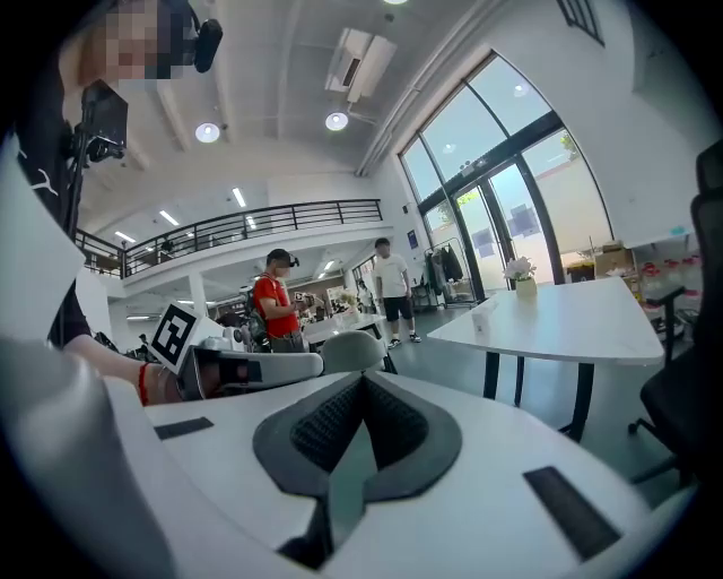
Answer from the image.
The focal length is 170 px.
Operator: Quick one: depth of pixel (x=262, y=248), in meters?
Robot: 3.650
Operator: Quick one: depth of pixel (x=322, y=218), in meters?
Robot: 4.525
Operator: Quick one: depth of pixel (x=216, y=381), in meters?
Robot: 0.123
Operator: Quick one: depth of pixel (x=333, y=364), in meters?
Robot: 1.043
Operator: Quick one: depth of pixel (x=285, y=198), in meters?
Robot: 4.182
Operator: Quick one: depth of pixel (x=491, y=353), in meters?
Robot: 0.562
